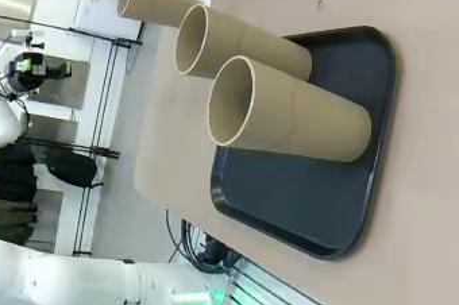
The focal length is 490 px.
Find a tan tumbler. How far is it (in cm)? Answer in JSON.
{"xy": [267, 111], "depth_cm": 41.7}
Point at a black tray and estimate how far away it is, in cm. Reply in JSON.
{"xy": [307, 203], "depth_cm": 57.4}
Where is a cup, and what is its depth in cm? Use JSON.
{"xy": [145, 0], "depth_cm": 84.5}
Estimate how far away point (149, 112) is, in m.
1.117
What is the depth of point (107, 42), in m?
4.184
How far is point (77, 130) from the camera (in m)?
4.266
